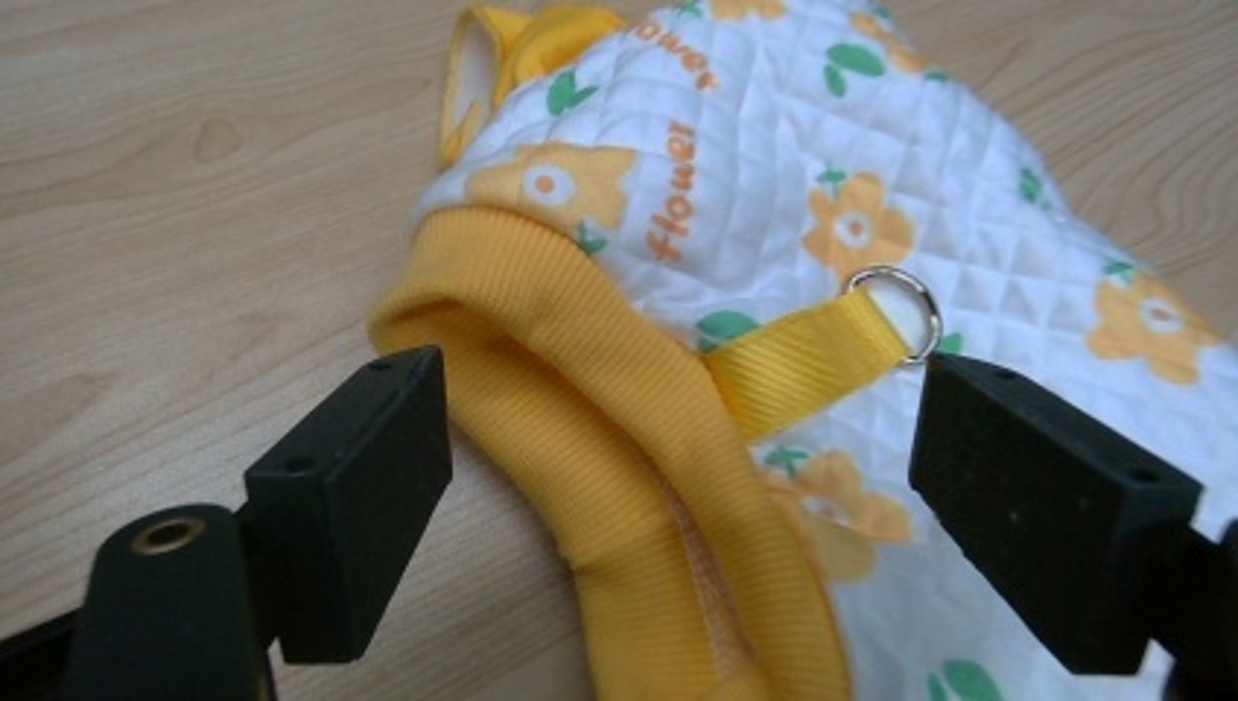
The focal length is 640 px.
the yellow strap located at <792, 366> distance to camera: 12 centimeters.
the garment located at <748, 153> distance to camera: 14 centimeters.
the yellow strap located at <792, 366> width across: 2 centimeters.
